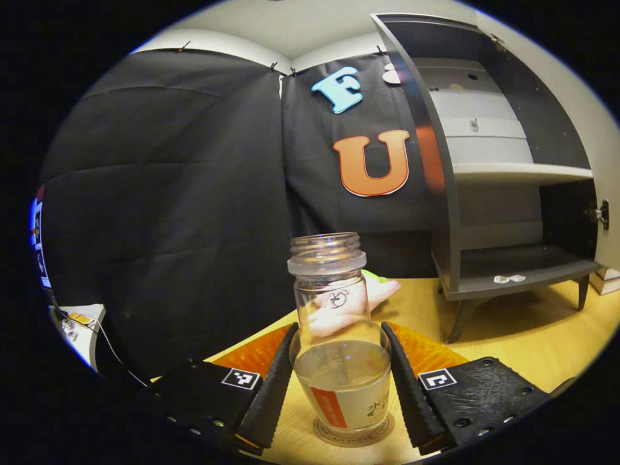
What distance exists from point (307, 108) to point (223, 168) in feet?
1.69

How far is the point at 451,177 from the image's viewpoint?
8.11 inches

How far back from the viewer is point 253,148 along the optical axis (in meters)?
0.77

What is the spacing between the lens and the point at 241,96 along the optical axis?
71.5cm

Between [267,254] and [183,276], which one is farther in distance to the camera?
[267,254]

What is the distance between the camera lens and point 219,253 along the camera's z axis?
27.87 inches

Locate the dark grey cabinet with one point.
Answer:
(452, 194)

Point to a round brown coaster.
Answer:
(352,436)

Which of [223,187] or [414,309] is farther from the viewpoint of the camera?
[223,187]

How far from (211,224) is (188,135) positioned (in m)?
0.41

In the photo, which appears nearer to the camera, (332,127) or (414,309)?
(414,309)

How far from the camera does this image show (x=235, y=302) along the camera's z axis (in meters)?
0.72

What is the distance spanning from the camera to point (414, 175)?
0.61m

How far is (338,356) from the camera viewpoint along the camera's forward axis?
8.5cm

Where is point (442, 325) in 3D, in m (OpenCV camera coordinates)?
(0.264, 0.223, 0.322)

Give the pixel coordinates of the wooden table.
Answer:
(516, 342)

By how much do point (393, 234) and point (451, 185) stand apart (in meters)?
0.47

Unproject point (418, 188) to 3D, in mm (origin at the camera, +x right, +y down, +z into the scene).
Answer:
(358, -170, 609)

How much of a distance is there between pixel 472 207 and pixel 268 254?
0.72 meters

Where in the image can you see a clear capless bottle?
[340, 361]

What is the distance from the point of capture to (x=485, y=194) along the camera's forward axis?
0.36 m
